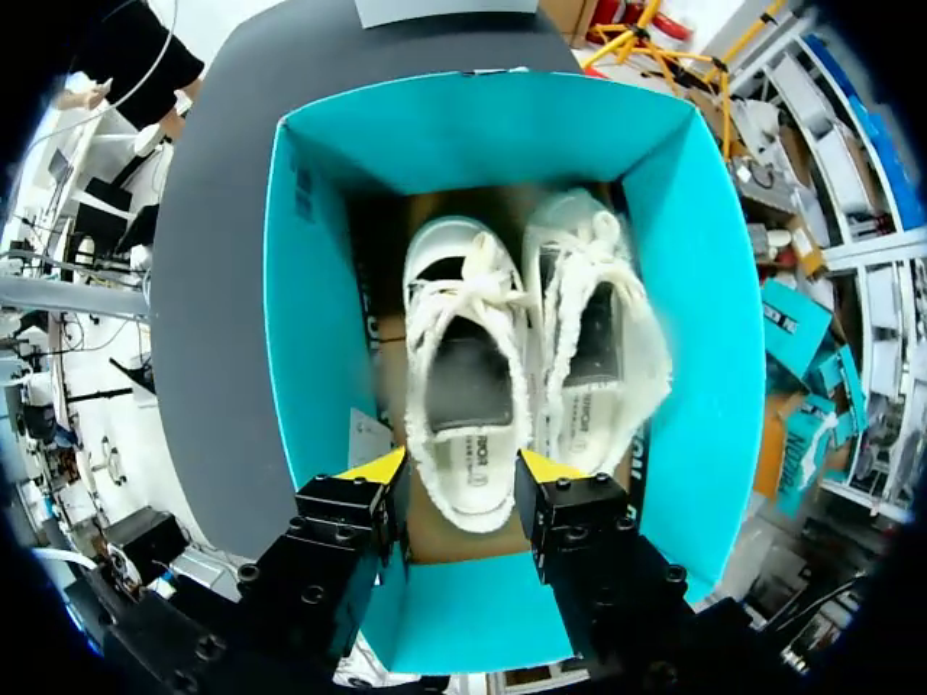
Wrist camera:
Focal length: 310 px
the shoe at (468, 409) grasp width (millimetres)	71
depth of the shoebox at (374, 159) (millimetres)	191
